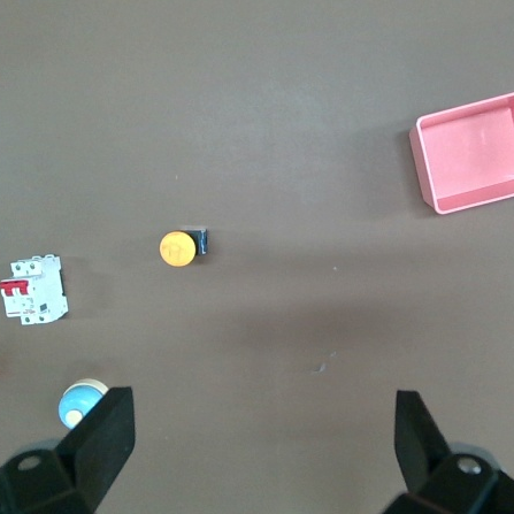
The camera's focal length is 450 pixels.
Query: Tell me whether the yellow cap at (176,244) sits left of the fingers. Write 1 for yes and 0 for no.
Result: 1
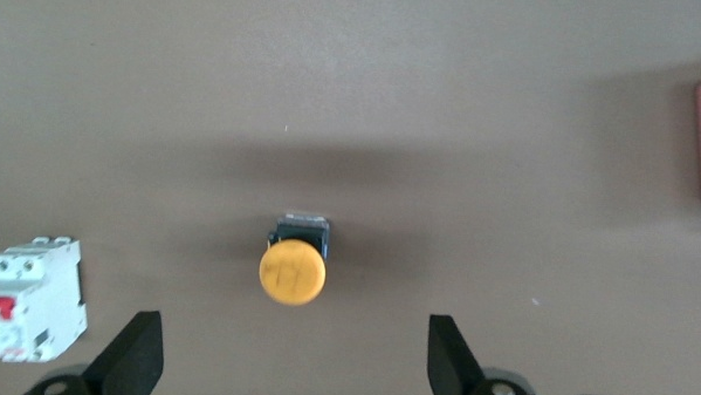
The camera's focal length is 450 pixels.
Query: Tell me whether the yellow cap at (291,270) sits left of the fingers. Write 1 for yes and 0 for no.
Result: 1
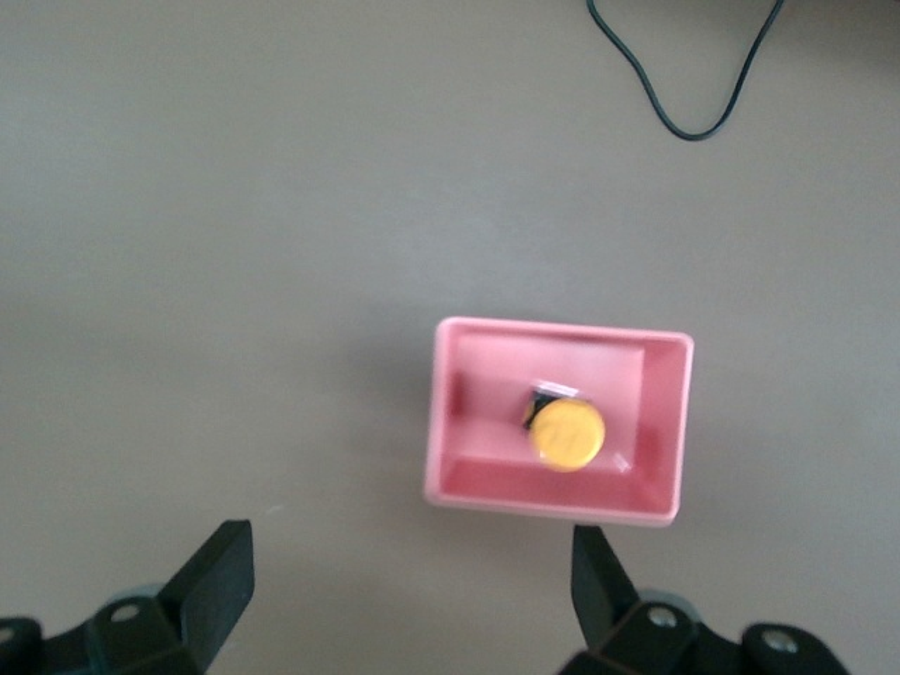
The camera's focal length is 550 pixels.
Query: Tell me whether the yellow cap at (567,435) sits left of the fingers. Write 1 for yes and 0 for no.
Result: 0
